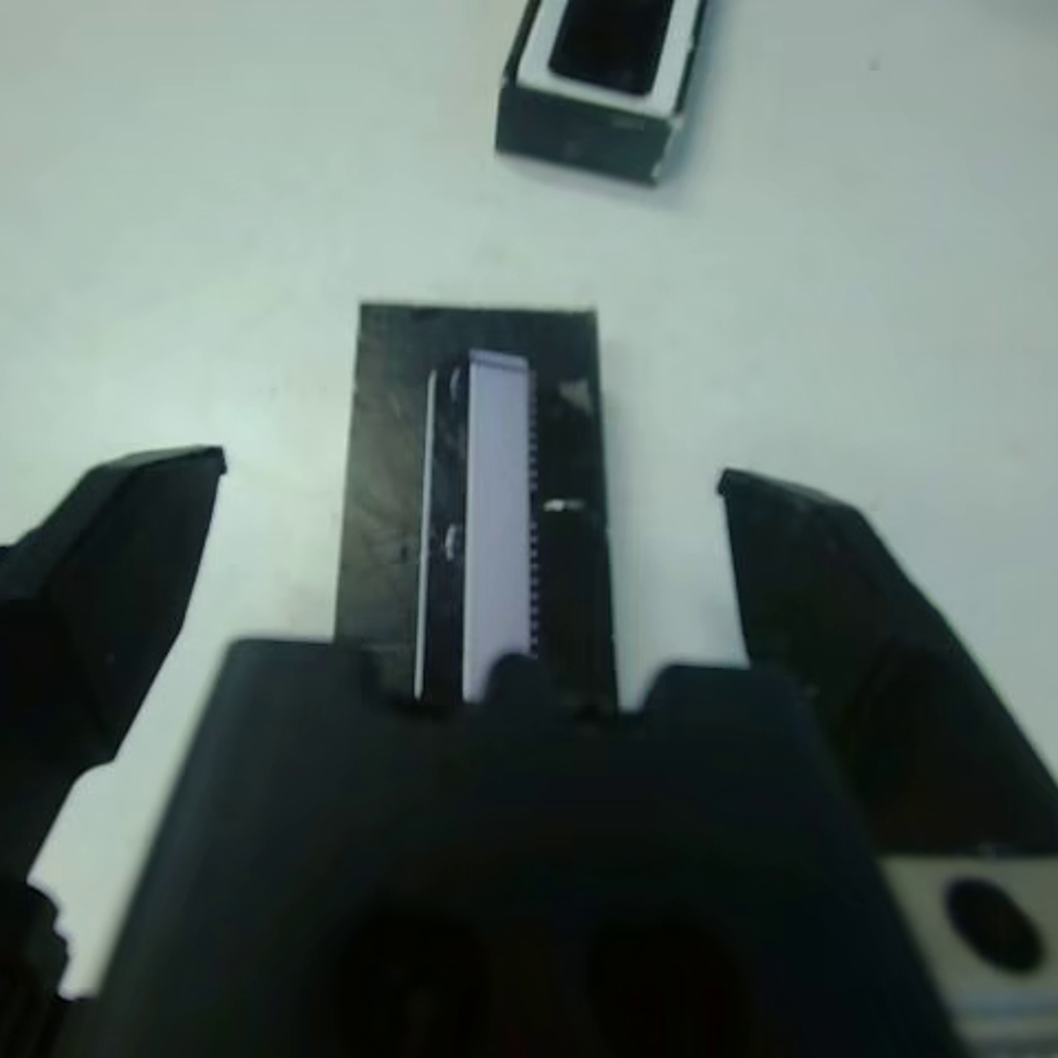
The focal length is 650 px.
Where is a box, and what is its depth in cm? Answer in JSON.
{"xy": [598, 71], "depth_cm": 18.3}
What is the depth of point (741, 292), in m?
0.18
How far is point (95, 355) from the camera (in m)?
0.17
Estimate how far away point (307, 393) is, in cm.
17.0
